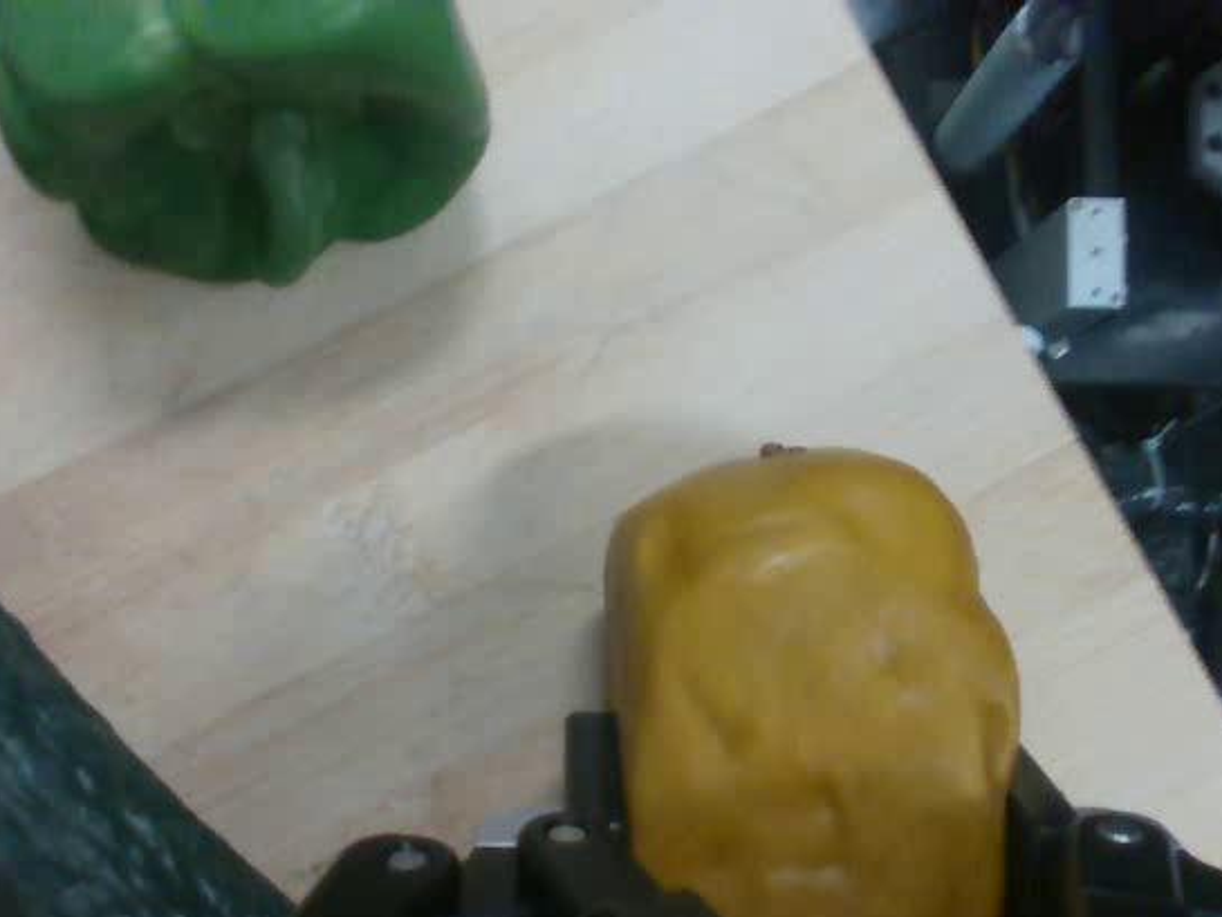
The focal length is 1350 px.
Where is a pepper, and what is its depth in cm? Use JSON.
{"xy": [232, 124], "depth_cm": 18.7}
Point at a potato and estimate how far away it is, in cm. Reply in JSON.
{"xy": [815, 698], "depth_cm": 16.1}
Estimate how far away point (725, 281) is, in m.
0.230
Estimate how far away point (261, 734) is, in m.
0.222
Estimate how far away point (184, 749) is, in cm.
22.1
